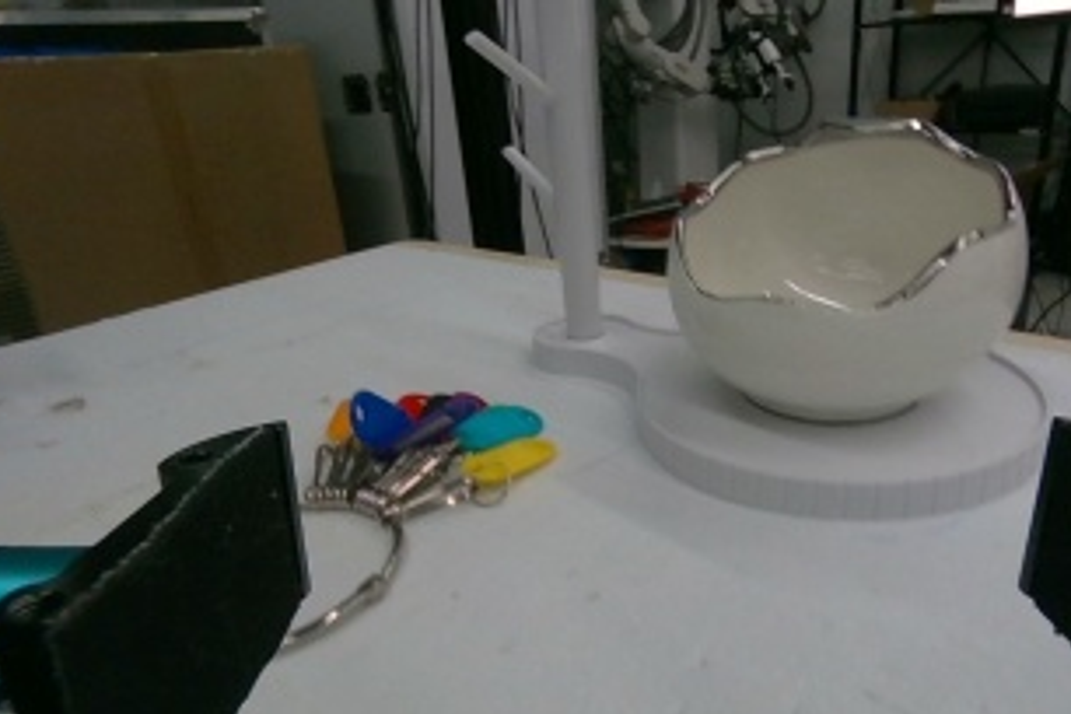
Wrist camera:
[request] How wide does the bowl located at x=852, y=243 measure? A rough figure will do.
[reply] 5 inches
